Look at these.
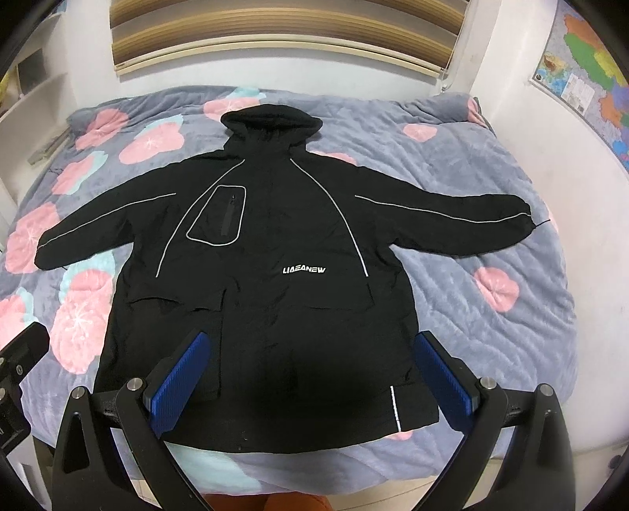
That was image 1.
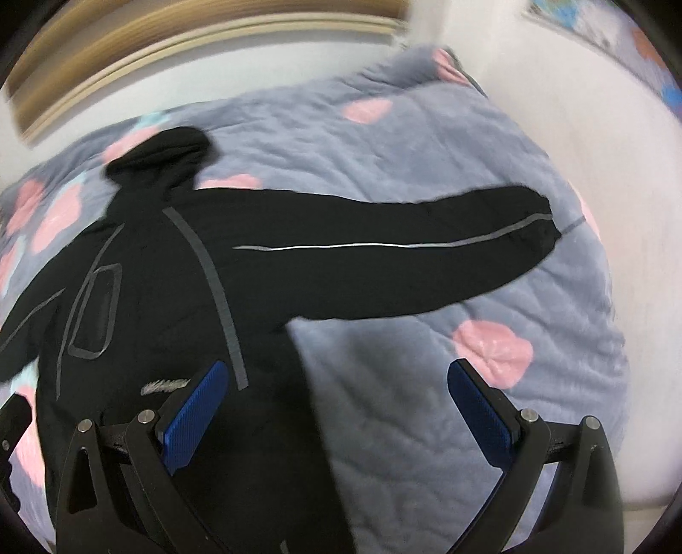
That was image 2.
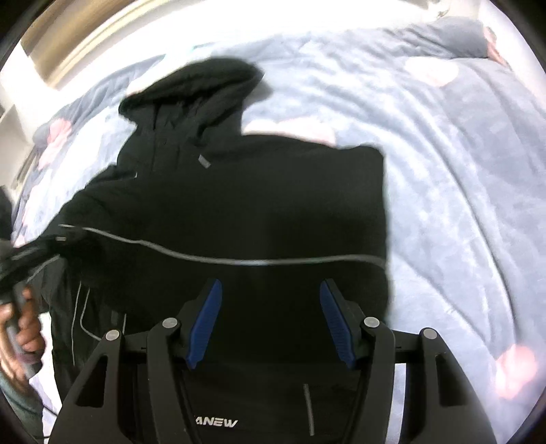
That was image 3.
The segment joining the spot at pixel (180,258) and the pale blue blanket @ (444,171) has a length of 13.7 in.
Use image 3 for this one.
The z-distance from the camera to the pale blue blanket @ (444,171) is 8.3 in.
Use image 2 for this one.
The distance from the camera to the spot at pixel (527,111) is 18.7 in.
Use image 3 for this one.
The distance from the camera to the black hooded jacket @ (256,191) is 8.2 in.
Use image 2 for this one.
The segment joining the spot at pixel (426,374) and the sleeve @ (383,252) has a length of 6.8 in.
